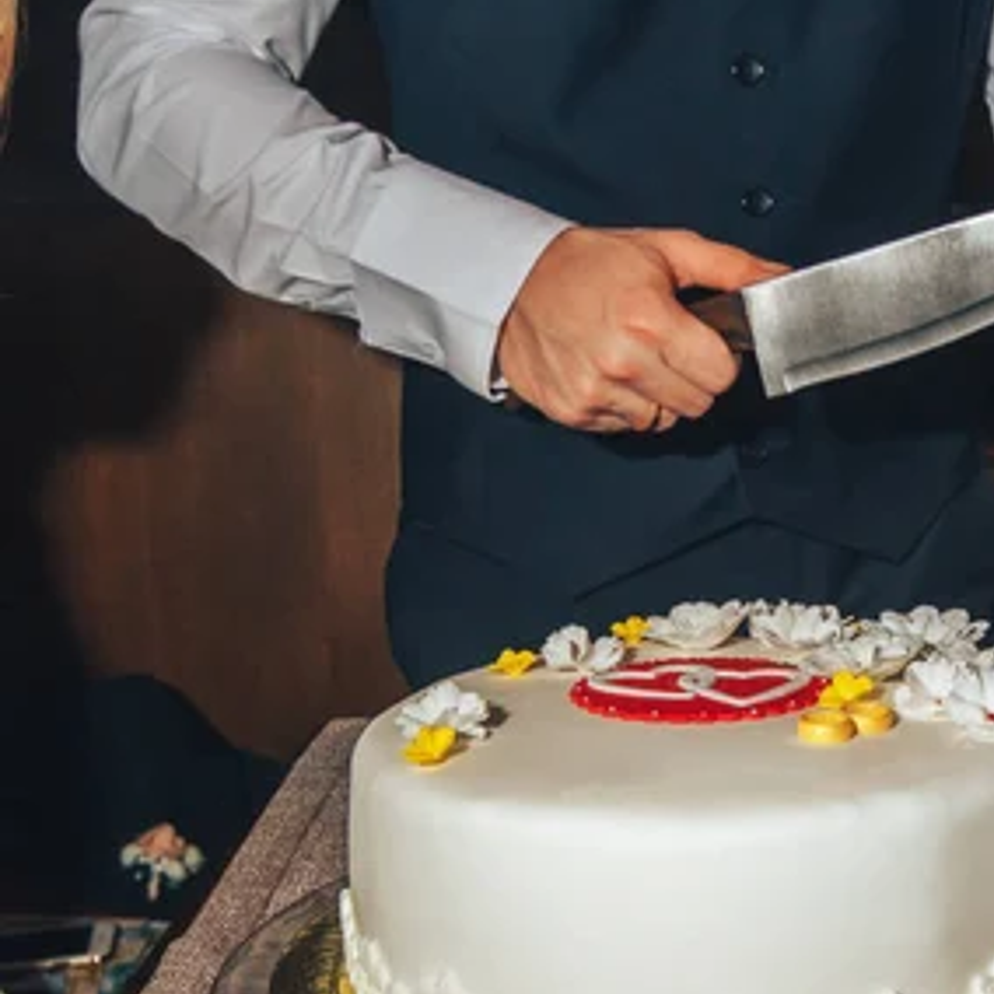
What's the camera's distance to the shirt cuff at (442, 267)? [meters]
Around 1.50 m.

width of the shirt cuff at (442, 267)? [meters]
Around 0.10 m.

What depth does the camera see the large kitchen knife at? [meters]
Around 1.36 m.

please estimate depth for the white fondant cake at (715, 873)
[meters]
Around 1.09 m.

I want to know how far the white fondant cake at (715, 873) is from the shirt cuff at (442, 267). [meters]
Around 0.49 m.

